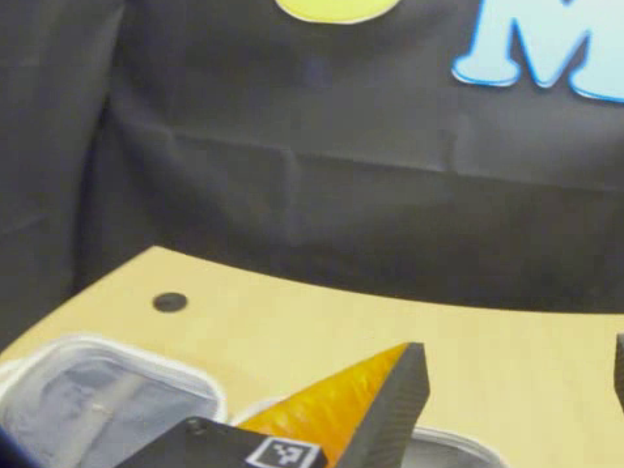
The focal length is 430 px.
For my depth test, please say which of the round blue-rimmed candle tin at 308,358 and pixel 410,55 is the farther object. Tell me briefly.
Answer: I can't find the round blue-rimmed candle tin in this picture.
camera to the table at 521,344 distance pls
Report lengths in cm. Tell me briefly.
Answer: Around 60.4 cm.
